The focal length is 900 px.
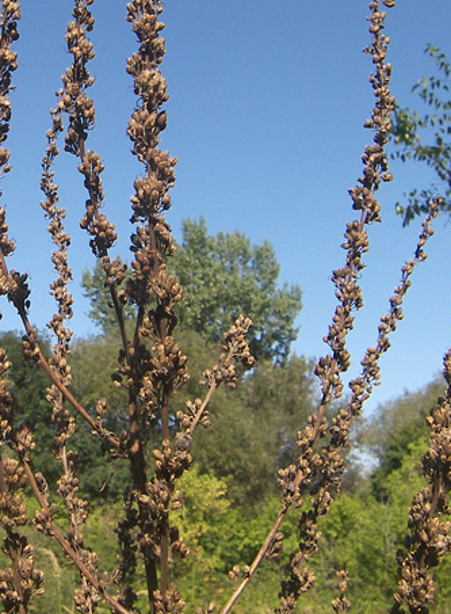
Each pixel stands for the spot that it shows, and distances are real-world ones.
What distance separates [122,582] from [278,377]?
28824 mm

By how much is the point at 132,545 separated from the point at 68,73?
2.35 ft

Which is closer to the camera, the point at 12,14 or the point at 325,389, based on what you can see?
the point at 12,14

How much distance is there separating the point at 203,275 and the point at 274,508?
18.3m

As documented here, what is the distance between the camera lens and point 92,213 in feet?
4.27

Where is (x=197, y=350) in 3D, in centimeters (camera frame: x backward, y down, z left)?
(-2125, 101, 72)

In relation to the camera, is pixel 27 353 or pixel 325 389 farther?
pixel 325 389

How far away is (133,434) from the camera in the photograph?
3.75 ft

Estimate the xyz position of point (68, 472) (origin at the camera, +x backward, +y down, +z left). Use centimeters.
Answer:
(-144, 27, 26)

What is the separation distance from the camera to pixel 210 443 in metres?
23.5

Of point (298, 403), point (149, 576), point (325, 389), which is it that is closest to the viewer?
point (149, 576)

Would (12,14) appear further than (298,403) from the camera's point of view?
No

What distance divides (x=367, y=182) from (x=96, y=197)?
1.85 feet

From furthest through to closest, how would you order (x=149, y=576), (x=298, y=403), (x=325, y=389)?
(x=298, y=403), (x=325, y=389), (x=149, y=576)

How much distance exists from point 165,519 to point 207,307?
3448 cm

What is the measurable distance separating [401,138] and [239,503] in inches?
686

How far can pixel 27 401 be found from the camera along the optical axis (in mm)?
6067

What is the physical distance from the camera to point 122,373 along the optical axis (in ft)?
3.98

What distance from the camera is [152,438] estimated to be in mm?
1326

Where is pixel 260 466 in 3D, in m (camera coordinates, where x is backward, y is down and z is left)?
(-25.57, 4.44, -0.90)

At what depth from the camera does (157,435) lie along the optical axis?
4.31 feet

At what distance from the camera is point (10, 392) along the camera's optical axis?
1.28 meters

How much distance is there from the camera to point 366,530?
17347 mm
